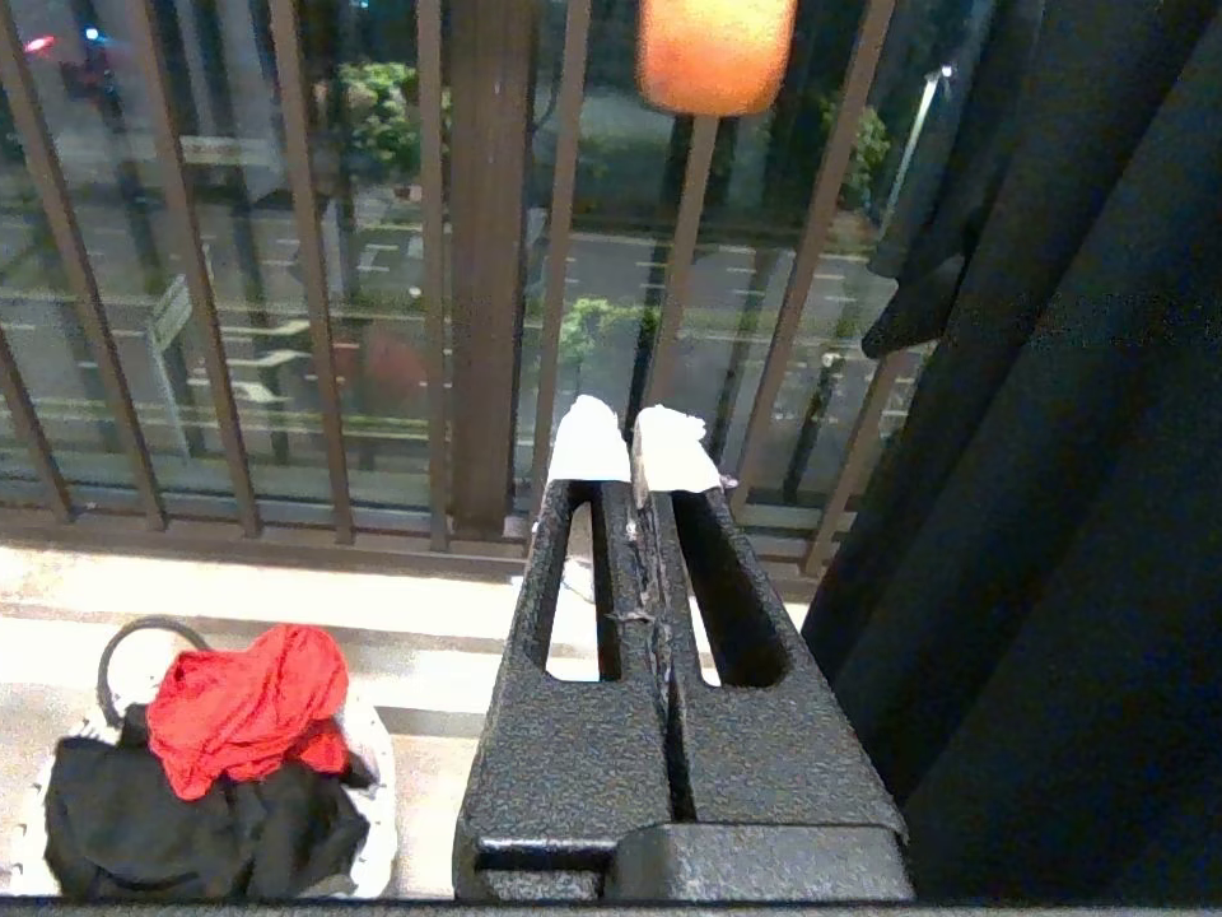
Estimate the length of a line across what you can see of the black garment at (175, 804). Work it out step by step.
True size ~ 30.8 cm
Edge pixels: (46, 804), (351, 804)
Size in the image = 351 - 46 = 305 px
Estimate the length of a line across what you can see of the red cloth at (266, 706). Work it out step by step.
True size ~ 20.3 cm
Edge pixels: (150, 727), (345, 692)
Size in the image = sqrt((345 - 150)**2 + (727 - 692)**2) = 198 px
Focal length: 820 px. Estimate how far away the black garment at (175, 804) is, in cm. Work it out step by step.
Distance = focal length * true size / size in the image = 820 * 30.8 / 305 = 82.8 cm
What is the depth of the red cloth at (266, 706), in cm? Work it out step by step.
Distance = focal length * true size / size in the image = 820 * 20.3 / 198 = 84.1 cm
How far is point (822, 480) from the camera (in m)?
1.08
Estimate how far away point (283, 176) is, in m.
0.86
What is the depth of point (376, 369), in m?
1.01
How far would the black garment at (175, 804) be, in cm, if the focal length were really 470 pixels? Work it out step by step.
Distance = focal length * true size / size in the image = 470 * 30.8 / 305 = 47.5 cm
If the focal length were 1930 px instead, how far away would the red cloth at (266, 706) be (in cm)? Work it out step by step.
Distance = focal length * true size / size in the image = 1930 * 20.3 / 198 = 197.9 cm
